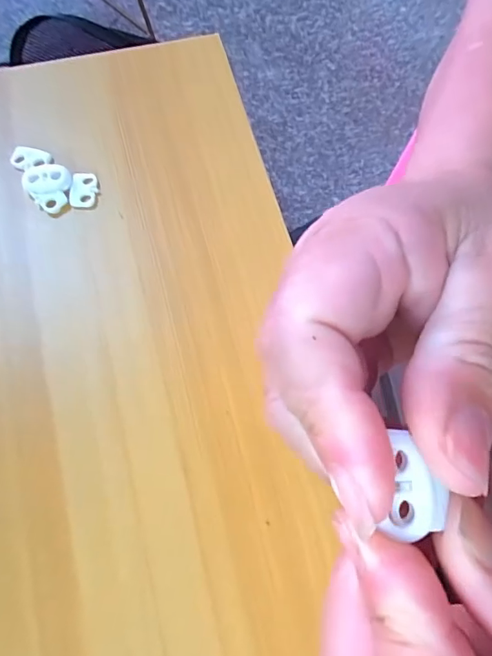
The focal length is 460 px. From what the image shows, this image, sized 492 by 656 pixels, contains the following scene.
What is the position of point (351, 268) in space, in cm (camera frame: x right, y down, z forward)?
(2.3, -1.3, 9.8)

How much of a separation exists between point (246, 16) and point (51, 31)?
0.653 metres

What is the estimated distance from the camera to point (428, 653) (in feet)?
0.266

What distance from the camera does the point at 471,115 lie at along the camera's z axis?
0.178 meters

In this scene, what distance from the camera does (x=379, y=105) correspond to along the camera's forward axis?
3.122 feet

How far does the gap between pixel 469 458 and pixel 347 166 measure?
89.3 cm

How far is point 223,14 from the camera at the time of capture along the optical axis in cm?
107.2

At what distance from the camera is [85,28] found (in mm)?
562

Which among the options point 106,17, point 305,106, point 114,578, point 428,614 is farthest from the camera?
point 106,17

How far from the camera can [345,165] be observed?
2.942 ft

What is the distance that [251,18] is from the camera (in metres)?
1.055

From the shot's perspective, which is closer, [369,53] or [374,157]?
[374,157]

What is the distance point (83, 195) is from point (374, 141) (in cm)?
83.9

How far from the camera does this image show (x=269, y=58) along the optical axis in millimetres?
1004

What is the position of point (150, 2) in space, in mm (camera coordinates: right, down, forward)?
(-226, -769, 1077)

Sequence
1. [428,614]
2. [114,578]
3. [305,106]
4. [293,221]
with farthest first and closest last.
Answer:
[305,106] → [293,221] → [114,578] → [428,614]

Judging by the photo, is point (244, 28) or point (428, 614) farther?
point (244, 28)

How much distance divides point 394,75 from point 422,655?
1125 millimetres

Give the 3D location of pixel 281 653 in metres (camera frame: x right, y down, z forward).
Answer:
(0.012, 0.114, 0.160)

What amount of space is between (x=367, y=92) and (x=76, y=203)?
929 millimetres

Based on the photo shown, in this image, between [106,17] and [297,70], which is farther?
[106,17]

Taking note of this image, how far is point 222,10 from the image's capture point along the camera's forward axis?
1073mm
